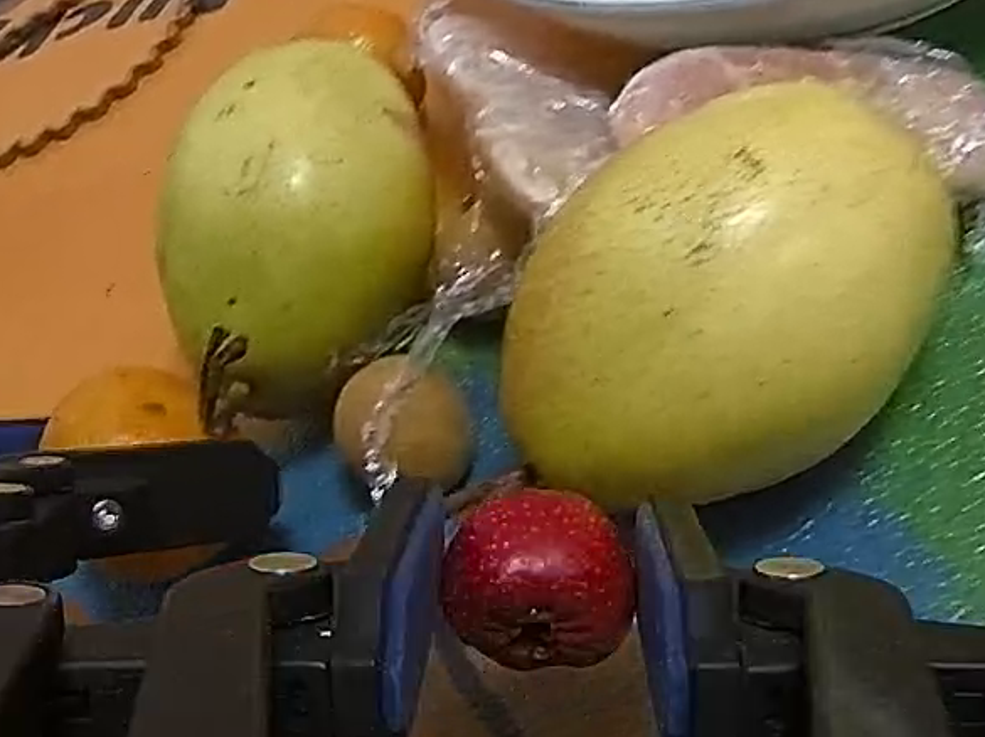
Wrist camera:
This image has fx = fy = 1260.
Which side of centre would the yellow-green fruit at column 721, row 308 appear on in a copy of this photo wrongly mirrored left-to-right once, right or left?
left
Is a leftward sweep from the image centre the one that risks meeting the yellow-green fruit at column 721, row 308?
no
